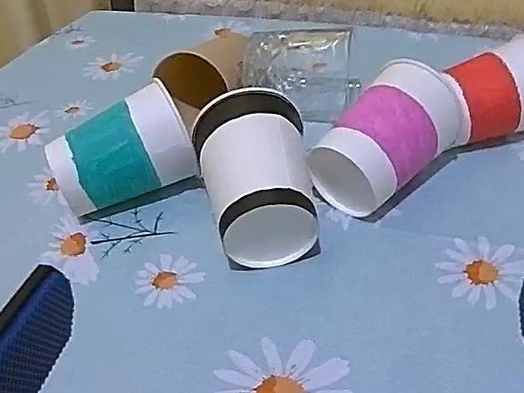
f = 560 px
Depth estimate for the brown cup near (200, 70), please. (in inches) around 17.8 in
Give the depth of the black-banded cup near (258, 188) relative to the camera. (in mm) around 291 mm
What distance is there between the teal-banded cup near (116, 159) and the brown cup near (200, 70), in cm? around 13.6 cm
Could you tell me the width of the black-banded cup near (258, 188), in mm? around 60 mm
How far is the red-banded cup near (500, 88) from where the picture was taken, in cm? around 36.9 cm
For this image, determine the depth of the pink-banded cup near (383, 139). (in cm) around 32.5 cm
